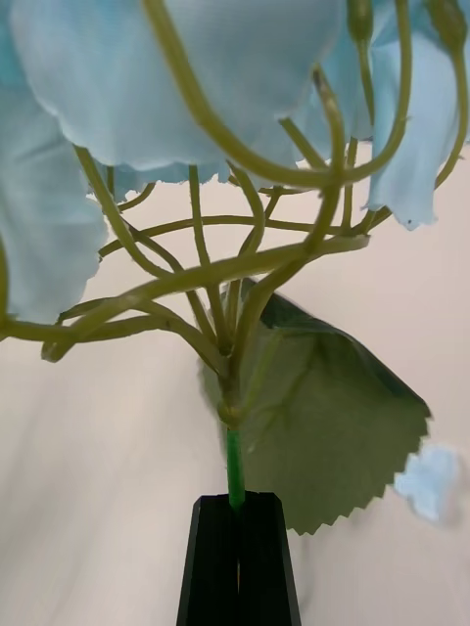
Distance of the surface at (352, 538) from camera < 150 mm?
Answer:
No
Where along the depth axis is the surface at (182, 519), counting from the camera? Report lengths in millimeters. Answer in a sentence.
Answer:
From the viewpoint of this photo, the surface at (182, 519) is 360 mm away.
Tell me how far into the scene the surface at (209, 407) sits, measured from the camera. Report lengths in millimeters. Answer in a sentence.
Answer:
The surface at (209, 407) is at a depth of 389 mm.
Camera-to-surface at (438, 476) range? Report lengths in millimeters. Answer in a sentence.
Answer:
Measured from the camera, the surface at (438, 476) is 272 mm away.
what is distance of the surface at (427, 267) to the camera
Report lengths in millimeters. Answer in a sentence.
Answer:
The estimated depth of the surface at (427, 267) from the camera is 326 mm.
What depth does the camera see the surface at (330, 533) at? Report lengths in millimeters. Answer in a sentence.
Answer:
The surface at (330, 533) sits 294 mm from the camera.
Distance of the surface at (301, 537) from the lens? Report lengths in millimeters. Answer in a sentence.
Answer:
The camera depth at the surface at (301, 537) is 304 mm.
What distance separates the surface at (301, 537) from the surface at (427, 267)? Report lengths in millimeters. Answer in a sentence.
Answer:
The estimated distance from the surface at (427, 267) to the surface at (301, 537) is 246 mm.
